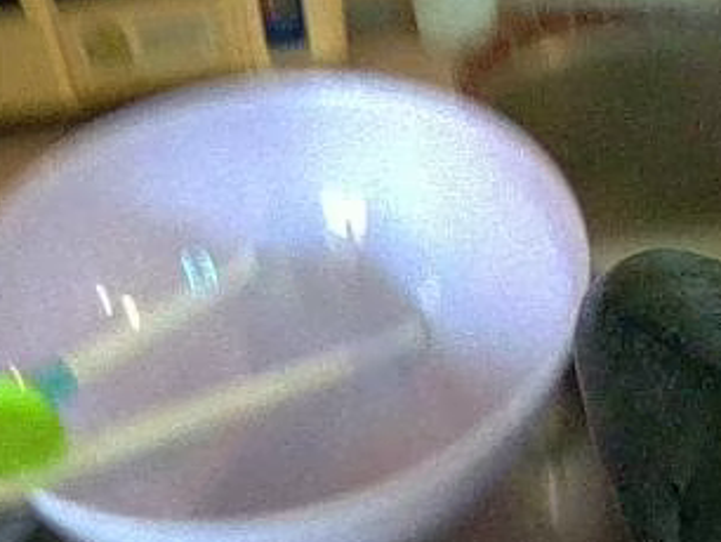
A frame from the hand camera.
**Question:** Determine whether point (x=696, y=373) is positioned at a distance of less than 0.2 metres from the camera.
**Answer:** yes

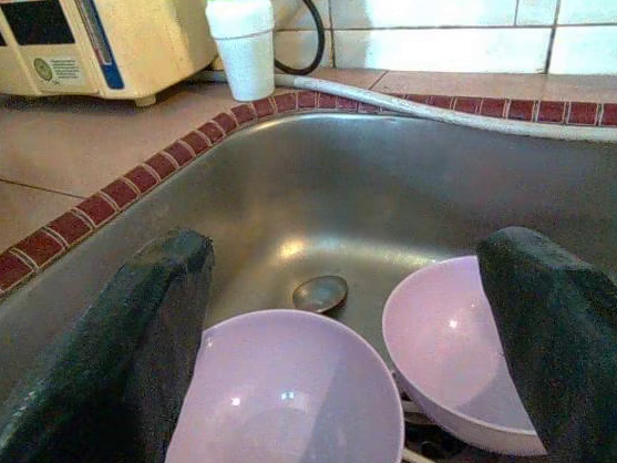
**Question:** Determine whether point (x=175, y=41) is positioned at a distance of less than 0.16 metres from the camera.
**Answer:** no

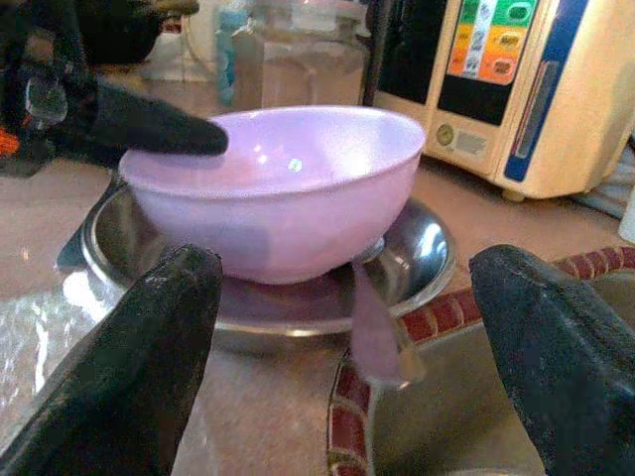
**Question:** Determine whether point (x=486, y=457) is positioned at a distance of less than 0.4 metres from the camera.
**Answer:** yes

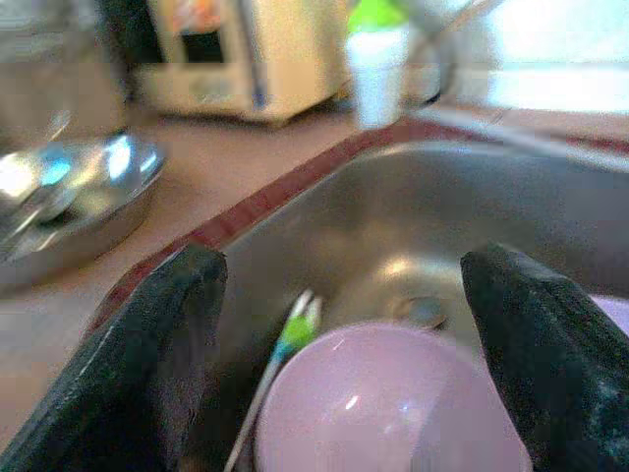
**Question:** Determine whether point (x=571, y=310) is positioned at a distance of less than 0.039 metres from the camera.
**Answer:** no

